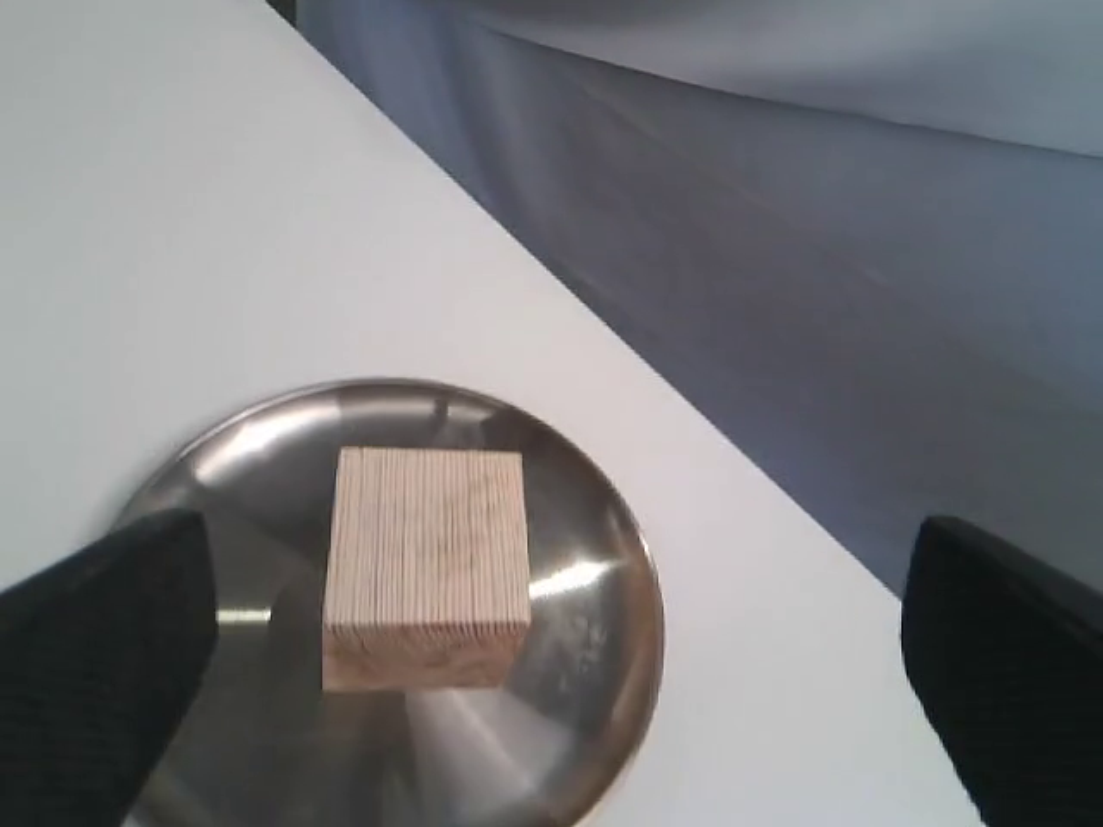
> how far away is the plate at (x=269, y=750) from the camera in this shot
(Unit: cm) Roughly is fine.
Maybe 36cm.
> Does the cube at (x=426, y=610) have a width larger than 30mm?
yes
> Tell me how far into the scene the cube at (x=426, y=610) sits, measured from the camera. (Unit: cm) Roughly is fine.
33cm, roughly.
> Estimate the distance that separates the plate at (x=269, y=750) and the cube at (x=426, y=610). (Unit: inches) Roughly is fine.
They're about 4in apart.
